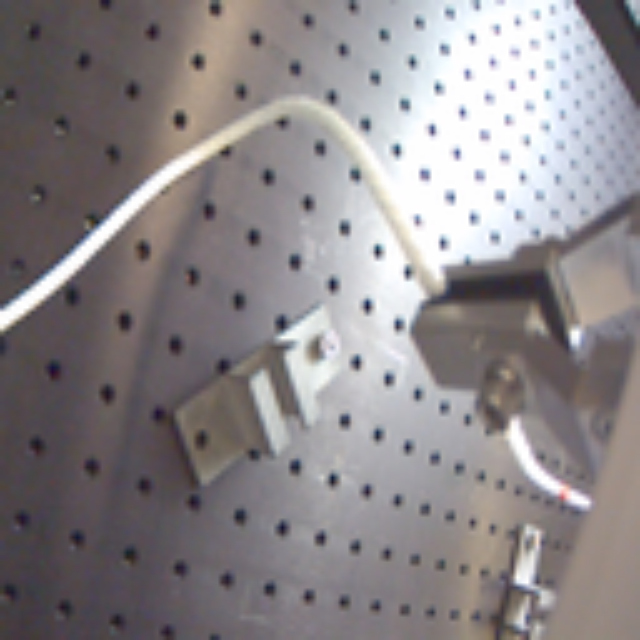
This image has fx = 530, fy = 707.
Question: What's the distance to point <327, 412> from the camera position?
Answer: 273 mm

Question: Work out how far point <22, 387> is from point <322, 202>.
Answer: 162 mm

Question: Is it the case that point <317, 537> is closer to the camera than point <512, 512>? (Y/N)
Answer: Y

Question: How far is point <182, 537> from where the picture was taken?
Answer: 226 mm

